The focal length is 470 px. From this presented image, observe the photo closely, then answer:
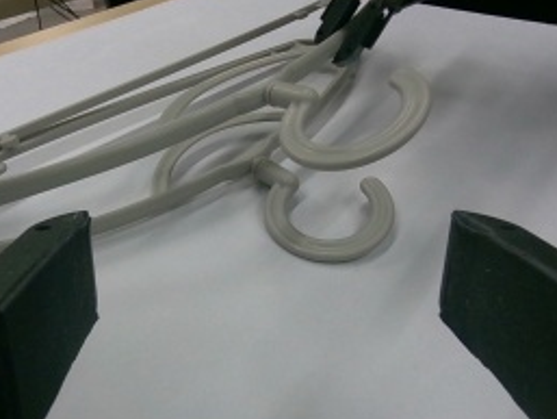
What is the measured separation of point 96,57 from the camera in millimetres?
413

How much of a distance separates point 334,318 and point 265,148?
11.4 centimetres

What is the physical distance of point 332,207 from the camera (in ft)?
0.86

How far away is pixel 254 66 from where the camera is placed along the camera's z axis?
366 millimetres

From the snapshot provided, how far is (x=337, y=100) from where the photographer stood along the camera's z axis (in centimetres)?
35.8

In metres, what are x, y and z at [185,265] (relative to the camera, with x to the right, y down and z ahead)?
(-0.045, 0.027, 0.222)

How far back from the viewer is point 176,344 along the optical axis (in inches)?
7.45

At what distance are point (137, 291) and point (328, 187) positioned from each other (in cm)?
12.4

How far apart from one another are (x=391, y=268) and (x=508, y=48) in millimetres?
315

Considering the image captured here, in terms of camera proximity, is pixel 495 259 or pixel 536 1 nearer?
pixel 495 259

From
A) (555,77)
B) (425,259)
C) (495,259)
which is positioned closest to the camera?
(495,259)

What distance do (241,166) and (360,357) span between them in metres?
0.12

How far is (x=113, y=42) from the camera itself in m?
0.44

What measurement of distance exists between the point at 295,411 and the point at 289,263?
73 mm

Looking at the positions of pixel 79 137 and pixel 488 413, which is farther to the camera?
pixel 79 137

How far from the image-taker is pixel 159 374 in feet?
0.58

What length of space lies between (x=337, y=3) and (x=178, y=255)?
18.1cm

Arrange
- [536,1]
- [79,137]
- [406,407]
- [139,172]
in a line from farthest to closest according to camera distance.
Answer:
[536,1] > [79,137] > [139,172] > [406,407]

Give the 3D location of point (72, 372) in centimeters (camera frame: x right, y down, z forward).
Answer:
(-8.0, 6.3, 17.5)

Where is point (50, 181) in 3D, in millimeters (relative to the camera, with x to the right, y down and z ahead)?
(-103, -13, 203)

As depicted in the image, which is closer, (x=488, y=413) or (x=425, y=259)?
(x=488, y=413)

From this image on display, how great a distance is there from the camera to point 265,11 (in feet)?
1.69

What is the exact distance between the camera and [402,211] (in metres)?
0.26
